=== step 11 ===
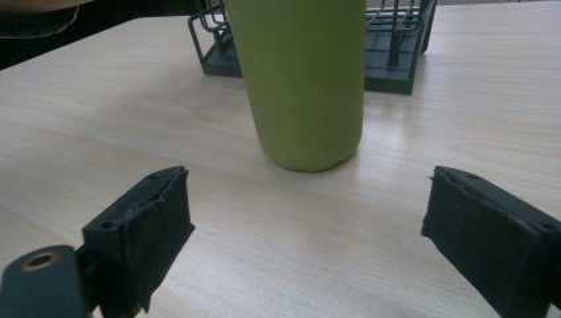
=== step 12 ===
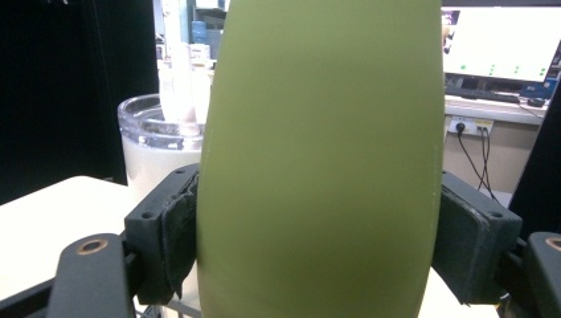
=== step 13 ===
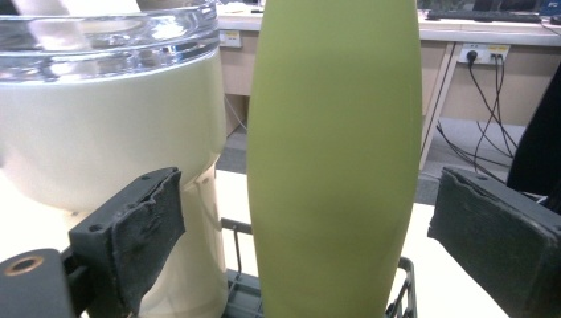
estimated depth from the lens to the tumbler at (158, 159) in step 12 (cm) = 17.8
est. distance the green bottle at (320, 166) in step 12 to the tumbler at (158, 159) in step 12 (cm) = 14.5
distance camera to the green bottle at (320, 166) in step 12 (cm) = 5.9
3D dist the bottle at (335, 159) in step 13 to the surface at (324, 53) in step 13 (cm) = 3.5
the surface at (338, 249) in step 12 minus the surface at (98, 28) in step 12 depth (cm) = -121.9
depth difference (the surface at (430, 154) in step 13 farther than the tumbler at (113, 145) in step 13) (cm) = 163.3
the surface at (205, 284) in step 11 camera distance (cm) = 13.7
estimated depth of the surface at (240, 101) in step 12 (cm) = 6.1
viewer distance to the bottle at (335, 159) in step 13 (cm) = 10.1
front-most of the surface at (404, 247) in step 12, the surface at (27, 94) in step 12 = surface at (404, 247) in step 12
